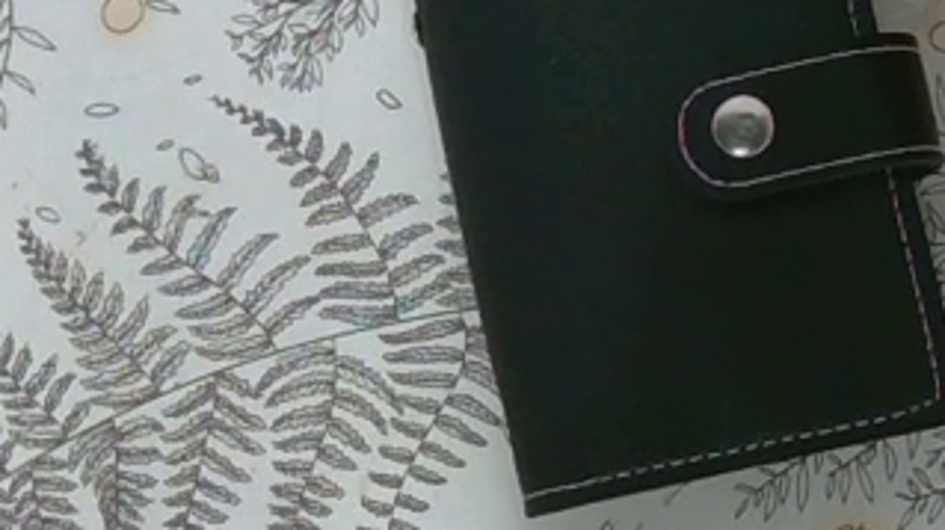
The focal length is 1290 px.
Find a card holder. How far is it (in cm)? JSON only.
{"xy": [679, 99], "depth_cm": 20.8}
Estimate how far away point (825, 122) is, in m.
0.20
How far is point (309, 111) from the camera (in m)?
0.24
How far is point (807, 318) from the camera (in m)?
0.21
